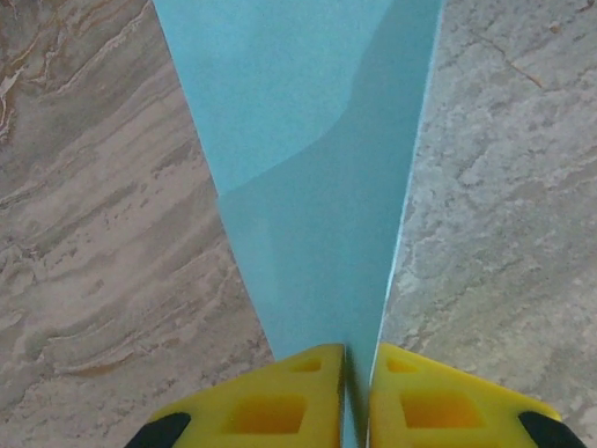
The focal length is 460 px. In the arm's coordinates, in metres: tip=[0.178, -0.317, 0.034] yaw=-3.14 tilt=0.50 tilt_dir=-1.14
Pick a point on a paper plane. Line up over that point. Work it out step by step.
Paper plane: at (318, 129)
Where the gripper would land: (365, 347)
Gap right in the image ≈ -0.011 m
Gap up in the image ≈ 0.052 m
Image right, in the arm's axes = (cos(yaw), sin(yaw)) = (cos(-3.14), sin(-3.14)) = (-1.000, -0.002)
Image up, in the arm's axes = (-sin(yaw), cos(yaw)) = (0.002, -1.000)
Move = gap right × image right + gap up × image up = -0.011 × (-1.000, -0.002) + 0.052 × (0.002, -1.000) = (0.011, -0.052) m
Goal = tip + move = (0.178, -0.317) + (0.011, -0.052) = (0.189, -0.369) m
Distance to move = √(0.011² + (-0.052)²) = 0.053 m
Already lined up (within 0.02 m)? 0.053 ≥ 0.02, so no
